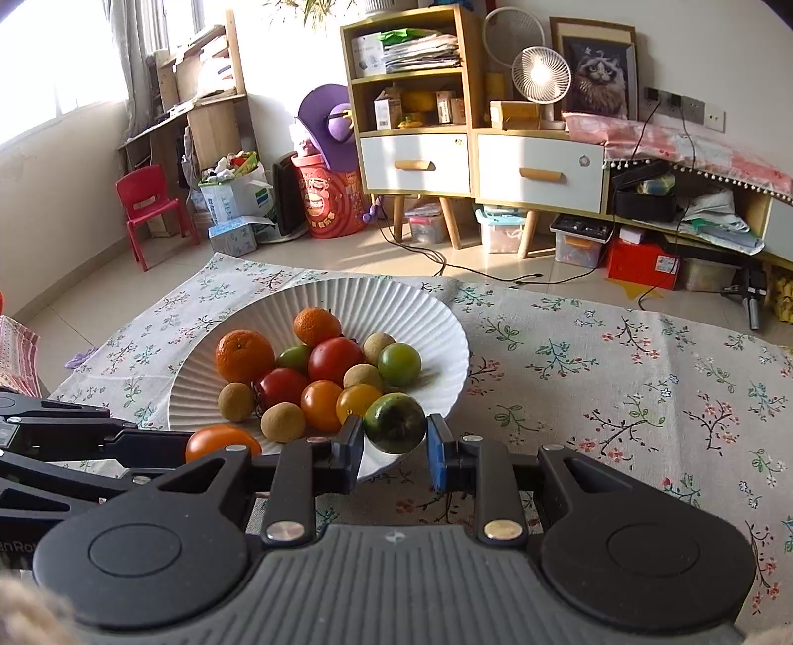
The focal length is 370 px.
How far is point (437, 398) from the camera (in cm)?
20.4
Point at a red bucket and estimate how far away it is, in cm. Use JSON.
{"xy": [330, 199], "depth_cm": 130.8}
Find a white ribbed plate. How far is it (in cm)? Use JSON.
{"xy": [426, 308], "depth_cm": 27.5}
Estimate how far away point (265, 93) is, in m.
1.382
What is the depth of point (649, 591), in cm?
3.5
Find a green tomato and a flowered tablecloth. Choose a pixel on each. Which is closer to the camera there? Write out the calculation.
Green tomato: pixel (395, 422), depth ≈ 13.8 cm
Flowered tablecloth: pixel (620, 377), depth ≈ 23.7 cm
Compare the depths: 13.8 < 23.7
Closer: green tomato
